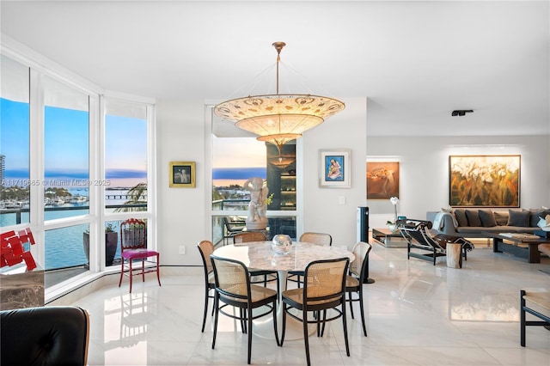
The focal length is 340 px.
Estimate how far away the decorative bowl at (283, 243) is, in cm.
315.4
